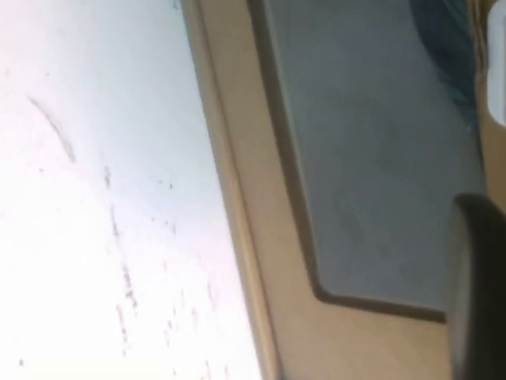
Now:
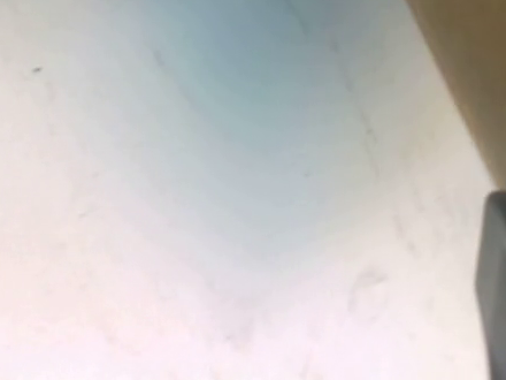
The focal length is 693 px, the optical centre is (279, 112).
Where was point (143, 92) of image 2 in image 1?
out of view
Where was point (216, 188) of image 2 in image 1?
out of view
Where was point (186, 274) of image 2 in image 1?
out of view
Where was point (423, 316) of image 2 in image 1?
out of view
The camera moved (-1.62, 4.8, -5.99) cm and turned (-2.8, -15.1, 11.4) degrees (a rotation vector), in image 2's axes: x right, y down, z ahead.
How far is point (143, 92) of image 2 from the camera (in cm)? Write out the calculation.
Match in image 1: out of view, so can't triangulate
Estimated depth: about 23.5 cm
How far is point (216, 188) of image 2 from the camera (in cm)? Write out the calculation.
Match in image 1: out of view, so can't triangulate
Estimated depth: about 24.7 cm
